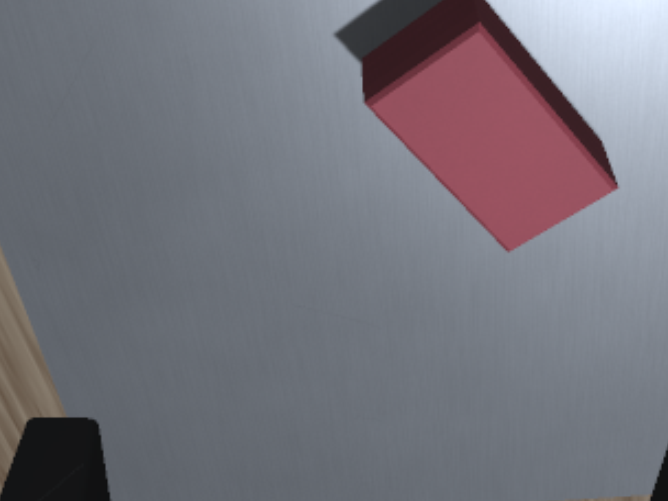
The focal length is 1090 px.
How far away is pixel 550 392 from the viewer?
0.279m

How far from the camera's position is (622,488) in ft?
1.002

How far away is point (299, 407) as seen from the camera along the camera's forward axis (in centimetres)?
28.2

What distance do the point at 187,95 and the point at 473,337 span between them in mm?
95

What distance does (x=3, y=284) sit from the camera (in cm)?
25.5

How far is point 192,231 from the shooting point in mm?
243

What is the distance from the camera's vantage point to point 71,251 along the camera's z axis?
247mm

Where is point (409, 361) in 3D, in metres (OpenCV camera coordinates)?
(0.019, 0.028, 0.271)

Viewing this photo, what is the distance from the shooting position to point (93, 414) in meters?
0.283

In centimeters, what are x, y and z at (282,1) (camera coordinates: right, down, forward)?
(-1.0, -4.8, 20.6)

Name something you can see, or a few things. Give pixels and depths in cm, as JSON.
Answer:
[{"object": "block", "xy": [486, 119], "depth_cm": 20.3}]

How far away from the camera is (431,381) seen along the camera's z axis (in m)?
0.276
